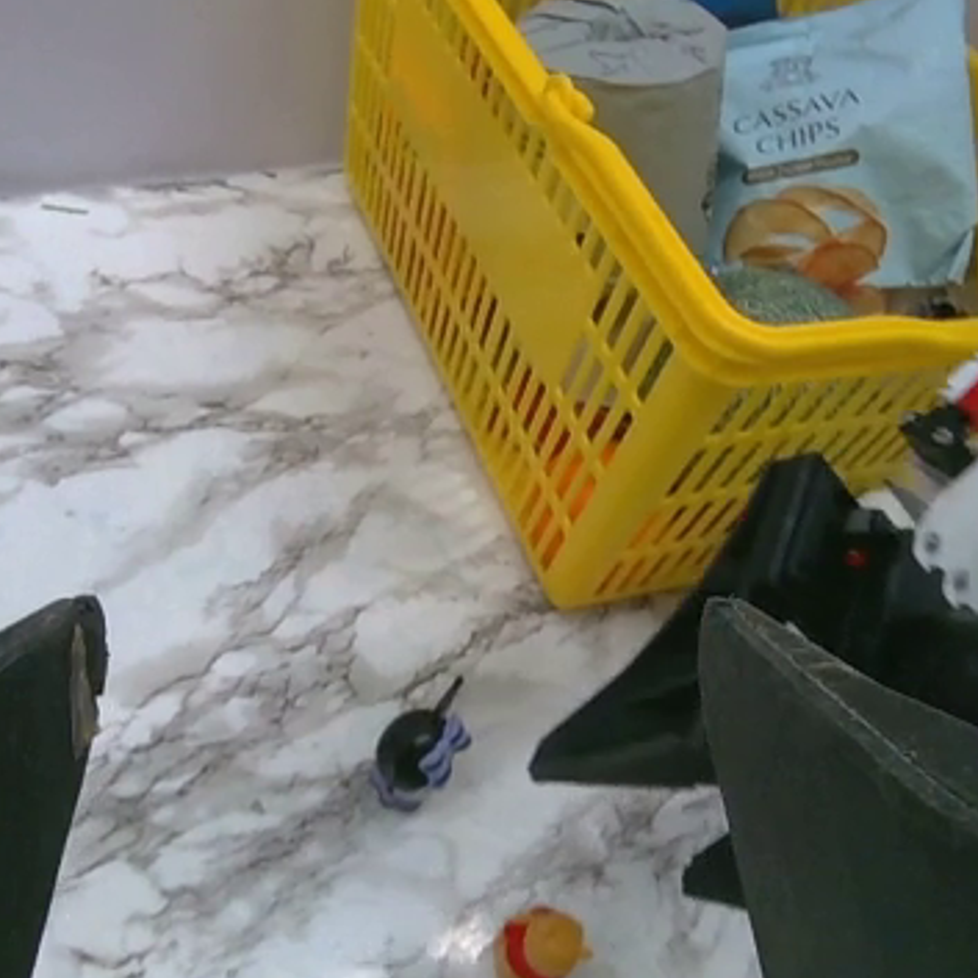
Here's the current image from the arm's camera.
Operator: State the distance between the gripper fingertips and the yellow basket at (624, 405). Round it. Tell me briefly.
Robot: The gap is 33 cm.
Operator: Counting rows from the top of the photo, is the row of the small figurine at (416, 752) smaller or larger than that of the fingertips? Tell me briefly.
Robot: The row number is larger for the small figurine at (416, 752).
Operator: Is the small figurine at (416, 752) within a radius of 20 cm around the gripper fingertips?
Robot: No
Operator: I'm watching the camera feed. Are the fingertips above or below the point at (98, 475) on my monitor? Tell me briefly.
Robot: In the picture, the fingertips are below the point at (98, 475).
